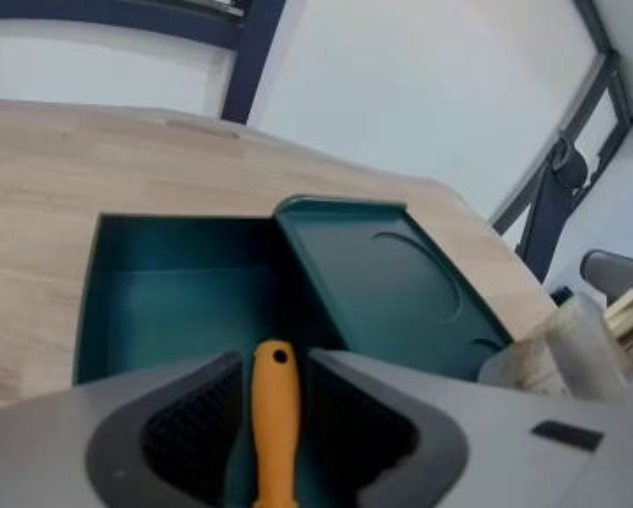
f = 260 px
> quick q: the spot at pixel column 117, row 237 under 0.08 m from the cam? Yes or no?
No.
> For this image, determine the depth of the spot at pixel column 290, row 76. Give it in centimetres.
65.4 cm.
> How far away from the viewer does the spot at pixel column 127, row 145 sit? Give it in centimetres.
24.9 cm.
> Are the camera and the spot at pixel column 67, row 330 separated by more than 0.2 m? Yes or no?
No.
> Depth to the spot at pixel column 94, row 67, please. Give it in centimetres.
42.9 cm.
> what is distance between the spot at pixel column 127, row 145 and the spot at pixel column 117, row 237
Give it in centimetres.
19.3 cm.
